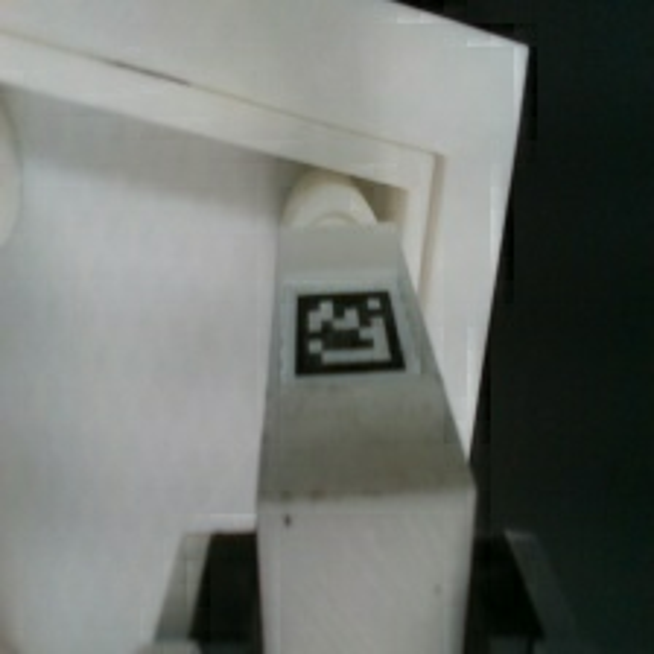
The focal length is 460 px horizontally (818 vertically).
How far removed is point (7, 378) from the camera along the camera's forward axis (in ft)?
0.503

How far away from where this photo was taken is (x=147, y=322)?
15.5 cm

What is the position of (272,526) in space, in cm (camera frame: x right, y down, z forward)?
(-0.8, 1.6, 6.4)

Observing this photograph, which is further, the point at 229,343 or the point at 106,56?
the point at 229,343

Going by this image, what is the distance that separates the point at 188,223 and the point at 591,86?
13.9cm

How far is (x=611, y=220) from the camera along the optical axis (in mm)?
169

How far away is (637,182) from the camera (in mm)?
168

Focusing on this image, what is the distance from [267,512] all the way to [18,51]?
3.97 inches

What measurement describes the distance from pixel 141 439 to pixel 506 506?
5.52 inches

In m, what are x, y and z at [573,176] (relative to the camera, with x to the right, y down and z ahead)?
(0.086, -0.029, 0.165)

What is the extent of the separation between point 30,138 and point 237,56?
7.1 cm

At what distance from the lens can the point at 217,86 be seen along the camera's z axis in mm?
120

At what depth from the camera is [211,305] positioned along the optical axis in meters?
0.156

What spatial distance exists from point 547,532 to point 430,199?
109mm

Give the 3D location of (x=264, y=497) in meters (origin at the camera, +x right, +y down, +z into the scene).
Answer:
(-0.009, 0.014, 0.064)

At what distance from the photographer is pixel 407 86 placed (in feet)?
0.410

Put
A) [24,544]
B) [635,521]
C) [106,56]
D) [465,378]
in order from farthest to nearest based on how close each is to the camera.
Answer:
[635,521] → [24,544] → [465,378] → [106,56]

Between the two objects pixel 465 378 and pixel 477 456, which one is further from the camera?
pixel 477 456

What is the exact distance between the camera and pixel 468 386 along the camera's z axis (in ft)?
0.463

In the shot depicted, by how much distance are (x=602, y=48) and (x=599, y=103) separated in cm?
1.0

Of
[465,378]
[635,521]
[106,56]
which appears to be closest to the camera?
[106,56]

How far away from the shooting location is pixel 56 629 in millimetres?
173

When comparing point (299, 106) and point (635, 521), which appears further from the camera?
point (635, 521)
